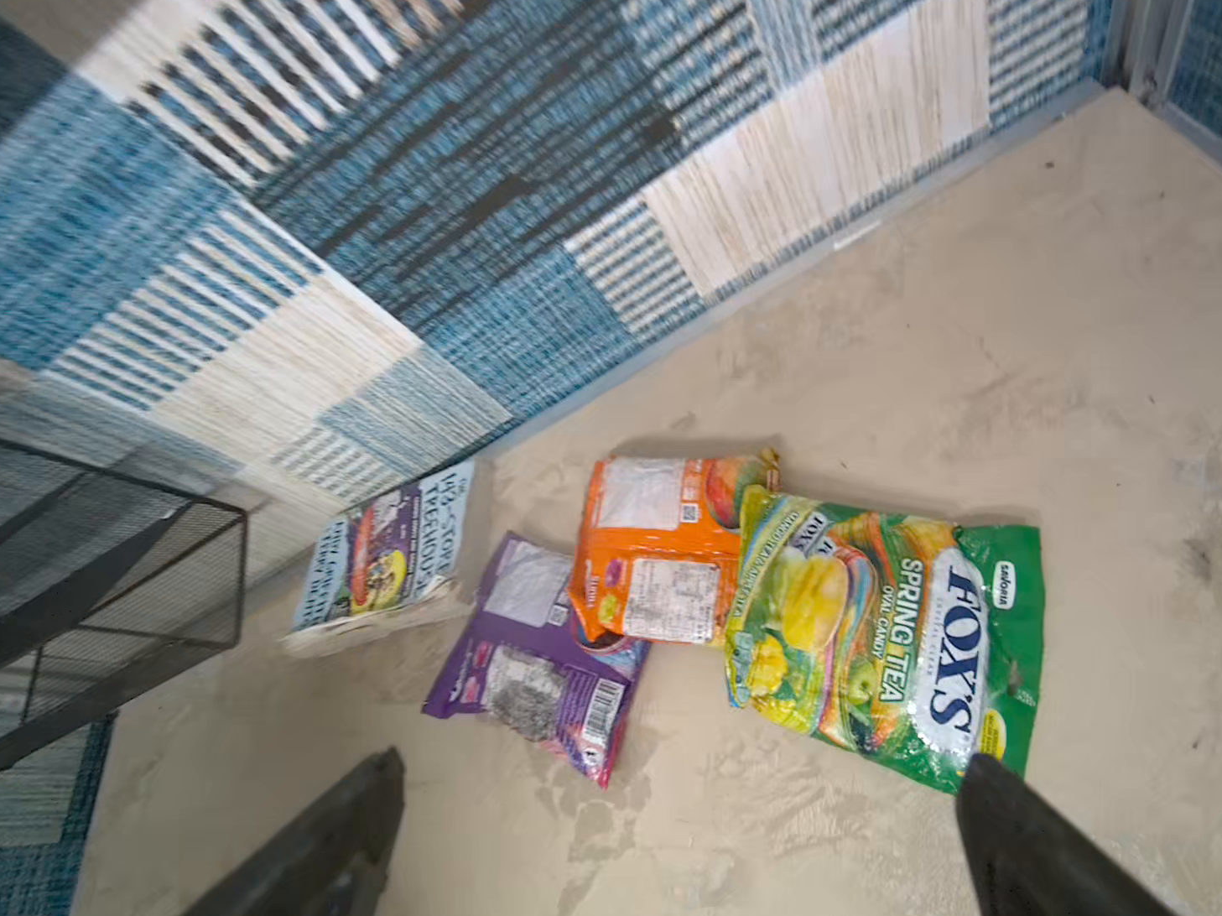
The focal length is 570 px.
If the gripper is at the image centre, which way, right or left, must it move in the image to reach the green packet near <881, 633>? right
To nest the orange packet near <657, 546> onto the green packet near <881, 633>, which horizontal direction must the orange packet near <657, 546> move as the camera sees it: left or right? right
